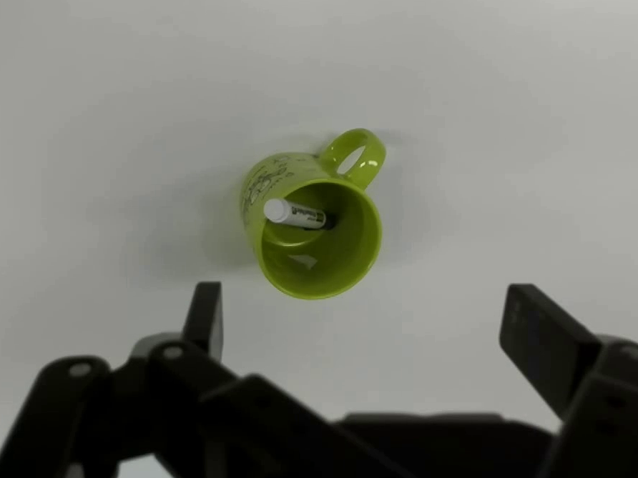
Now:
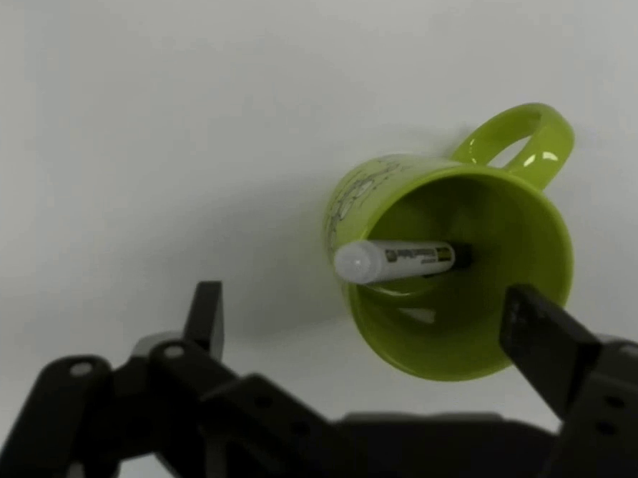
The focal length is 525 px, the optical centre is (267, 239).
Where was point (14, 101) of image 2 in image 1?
[7, 117]
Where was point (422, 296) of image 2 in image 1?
[304, 246]
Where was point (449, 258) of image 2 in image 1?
[322, 220]
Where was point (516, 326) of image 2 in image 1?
on the gripper
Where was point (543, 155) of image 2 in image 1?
[369, 162]
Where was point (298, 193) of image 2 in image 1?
[220, 179]
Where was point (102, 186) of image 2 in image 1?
[77, 178]
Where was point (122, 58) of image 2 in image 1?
[90, 86]
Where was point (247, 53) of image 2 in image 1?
[182, 84]
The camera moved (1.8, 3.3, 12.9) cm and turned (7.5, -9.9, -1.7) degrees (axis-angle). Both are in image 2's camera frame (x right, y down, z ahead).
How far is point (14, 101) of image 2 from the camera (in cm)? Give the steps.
Match in image 1: (7, 117)
Lens distortion: small
Corrected for the turn = (7, 117) rotated by (-7.5, 9.9, 1.7) degrees = (119, 188)
Shift in x = 119 - 14 = 105 px
Pixels from centre = 119 - 267 = -148 px
Depth = (focal length · move right - pixels from centre · move ahead) / shift = (525 · 1.8 - (-148) · 12.9) / 105 = (945 - (-1909.2)) / 105 = 2854.2 / 105 = 27.2 cm
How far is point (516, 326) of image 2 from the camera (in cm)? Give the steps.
Match in image 1: it moves with the camera, so can't triangulate
Depth by eye ≈ 15.1 cm
